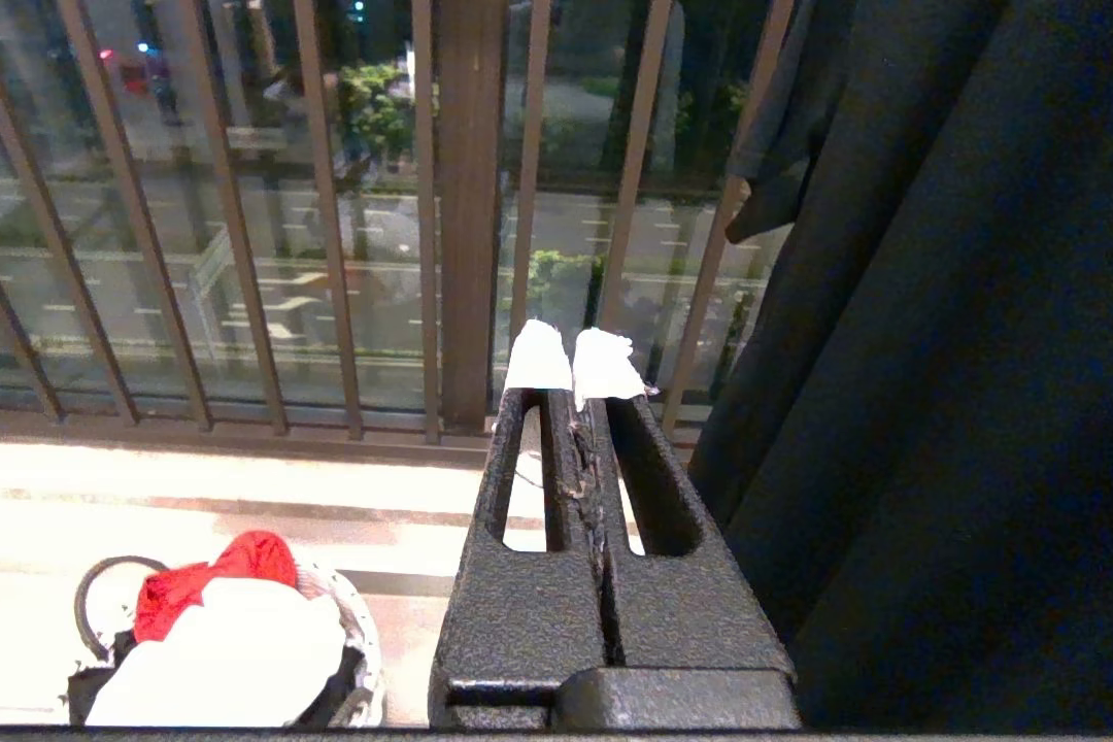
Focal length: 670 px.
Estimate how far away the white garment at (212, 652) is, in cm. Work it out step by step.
True span ≈ 24.0 cm
Endpoints: (131, 652), (340, 652)
Span in pixels = 340 - 131 = 209 px
Distance from the camera = focal length · true span / span in pixels = 670 · 24.0 / 209 = 76.9 cm
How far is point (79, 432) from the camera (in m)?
1.125
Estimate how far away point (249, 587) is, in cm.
80.3
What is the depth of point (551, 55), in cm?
73.9
